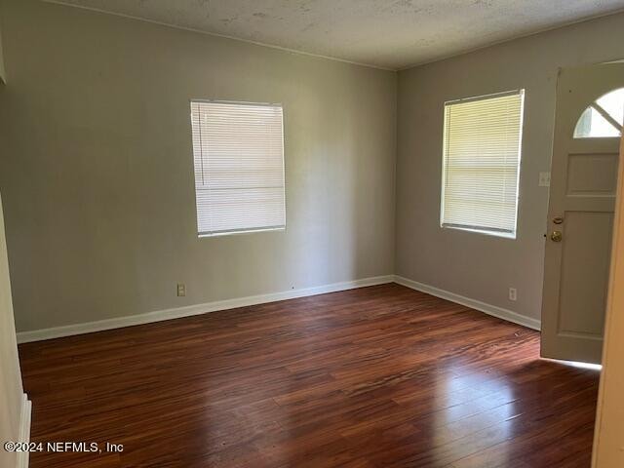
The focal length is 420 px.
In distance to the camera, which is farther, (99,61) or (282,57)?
(282,57)

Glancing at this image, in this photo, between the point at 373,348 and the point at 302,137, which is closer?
the point at 373,348

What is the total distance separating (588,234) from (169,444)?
2.90 metres

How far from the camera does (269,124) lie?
168 inches

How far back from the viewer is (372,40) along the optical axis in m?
3.88

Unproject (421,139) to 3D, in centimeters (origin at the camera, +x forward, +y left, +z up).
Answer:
(476, -124, 106)

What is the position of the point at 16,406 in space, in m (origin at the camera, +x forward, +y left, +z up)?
(2.05, 1.44, -0.84)

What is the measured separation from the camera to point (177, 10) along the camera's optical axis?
325 centimetres

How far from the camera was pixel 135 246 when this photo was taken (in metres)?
3.76

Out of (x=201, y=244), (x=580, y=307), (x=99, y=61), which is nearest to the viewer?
(x=580, y=307)

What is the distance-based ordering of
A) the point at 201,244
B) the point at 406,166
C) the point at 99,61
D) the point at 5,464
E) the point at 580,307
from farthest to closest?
1. the point at 406,166
2. the point at 201,244
3. the point at 99,61
4. the point at 580,307
5. the point at 5,464

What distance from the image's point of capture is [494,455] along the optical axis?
6.78 ft

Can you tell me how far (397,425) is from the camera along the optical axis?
7.57ft

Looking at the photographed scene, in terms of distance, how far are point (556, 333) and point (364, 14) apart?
109 inches

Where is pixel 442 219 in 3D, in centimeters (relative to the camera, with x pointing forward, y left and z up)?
(463, -143, 16)

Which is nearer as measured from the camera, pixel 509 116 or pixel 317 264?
pixel 509 116

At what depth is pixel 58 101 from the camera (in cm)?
334

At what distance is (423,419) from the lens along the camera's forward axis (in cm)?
236

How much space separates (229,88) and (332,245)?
6.64ft

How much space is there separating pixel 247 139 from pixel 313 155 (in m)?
0.77

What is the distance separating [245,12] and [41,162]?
6.52 ft

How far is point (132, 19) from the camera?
3.50 meters

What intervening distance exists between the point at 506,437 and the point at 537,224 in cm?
208
